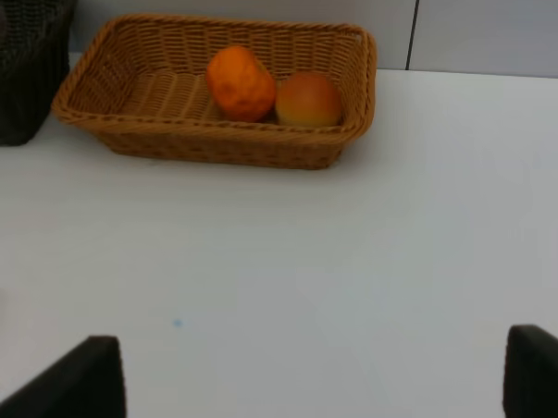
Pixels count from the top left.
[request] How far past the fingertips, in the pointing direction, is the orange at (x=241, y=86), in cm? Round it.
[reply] 44 centimetres
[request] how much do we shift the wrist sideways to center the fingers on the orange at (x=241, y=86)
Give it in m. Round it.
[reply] left by 0.05 metres
